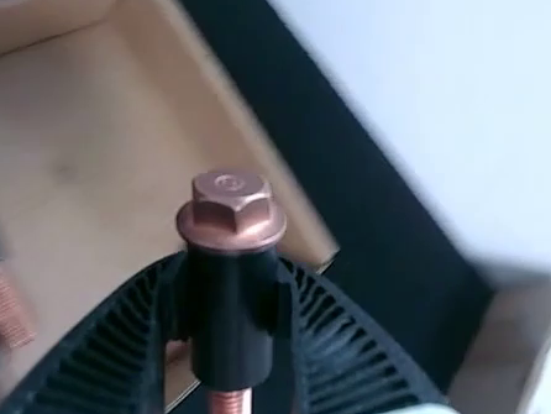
Is the surface at 151,279 out past 7.6 cm from the camera? Answer yes or no.
=> yes
Distance from camera to the surface at 372,283 minus distance to the surface at 503,17: what is it? Answer in cm. Tell me briefly.
=> I'd say 7.2 cm.
Please report the distance between the lens and the surface at 392,319. Answer in cm. Tell me briefly.
=> 34.4 cm, roughly.
Which one is farther, camera-wise: the surface at 111,8 or the surface at 424,218? Tell me briefly.
=> the surface at 424,218
